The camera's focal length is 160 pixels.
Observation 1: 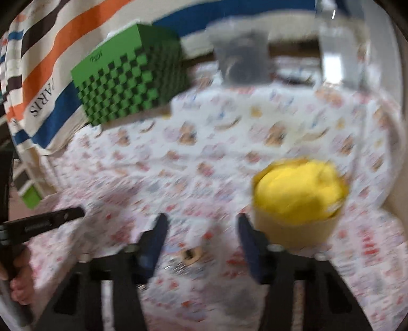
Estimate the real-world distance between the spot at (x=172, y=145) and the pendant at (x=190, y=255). ~17.2cm.
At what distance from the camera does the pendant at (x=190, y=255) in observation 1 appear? ~16.5cm.
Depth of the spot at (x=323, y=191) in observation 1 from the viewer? ~16.1cm.
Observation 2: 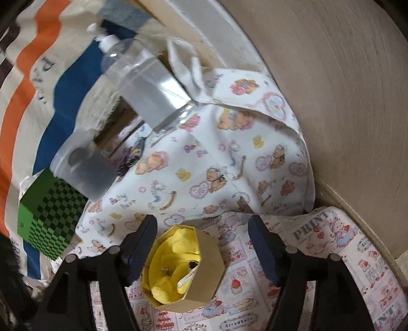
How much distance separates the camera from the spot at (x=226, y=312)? ~12.6cm.
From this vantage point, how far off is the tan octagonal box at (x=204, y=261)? ~14.9cm.
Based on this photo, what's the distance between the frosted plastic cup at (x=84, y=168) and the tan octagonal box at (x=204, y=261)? ~21.1cm.
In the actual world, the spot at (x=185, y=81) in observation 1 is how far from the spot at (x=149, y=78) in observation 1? ~11.4cm.
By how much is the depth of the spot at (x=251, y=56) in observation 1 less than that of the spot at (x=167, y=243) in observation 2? 4.6cm.
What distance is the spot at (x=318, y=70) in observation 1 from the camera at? ~21.5cm.
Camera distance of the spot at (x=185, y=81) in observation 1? ~28.3cm.
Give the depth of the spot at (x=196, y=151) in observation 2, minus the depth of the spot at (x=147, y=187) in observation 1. -9.7cm.
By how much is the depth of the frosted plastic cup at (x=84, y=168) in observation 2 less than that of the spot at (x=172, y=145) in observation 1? 6.5cm.
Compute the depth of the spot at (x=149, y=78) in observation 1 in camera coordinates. ~18.5cm.
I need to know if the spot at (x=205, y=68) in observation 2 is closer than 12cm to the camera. No.
